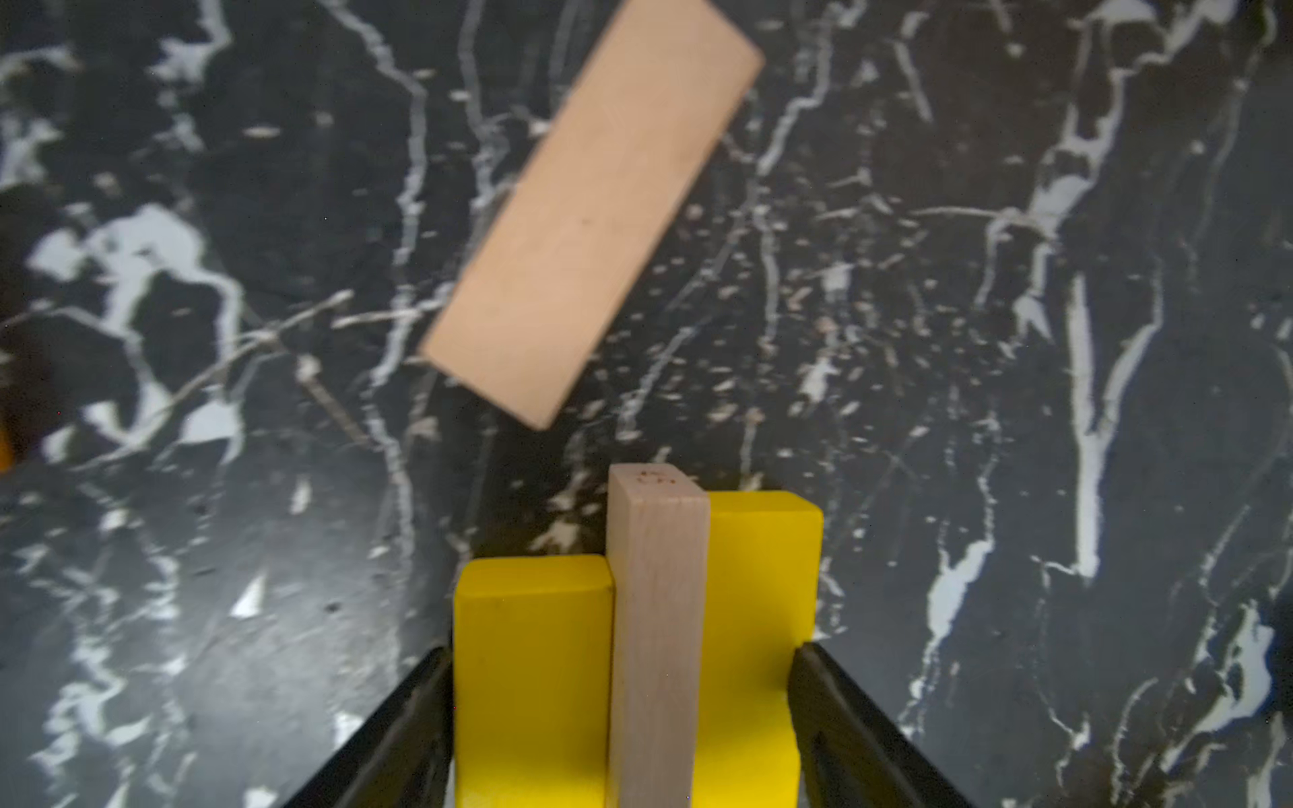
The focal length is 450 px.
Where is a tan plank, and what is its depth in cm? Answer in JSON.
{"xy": [671, 69], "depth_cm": 8.7}
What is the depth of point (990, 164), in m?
0.105
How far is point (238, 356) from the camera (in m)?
0.081
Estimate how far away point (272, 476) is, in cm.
8.4
